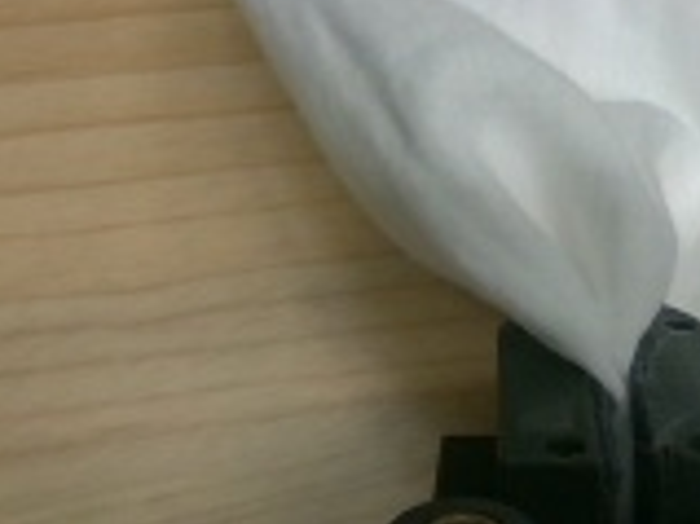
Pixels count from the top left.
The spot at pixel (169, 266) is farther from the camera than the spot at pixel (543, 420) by 6.4 cm.
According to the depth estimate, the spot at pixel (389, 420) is 13.4 cm from the camera.
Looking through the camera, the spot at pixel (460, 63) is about 12.1 cm away.
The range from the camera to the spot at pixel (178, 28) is 16.5 cm.
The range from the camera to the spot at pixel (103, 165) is 15.5 cm.
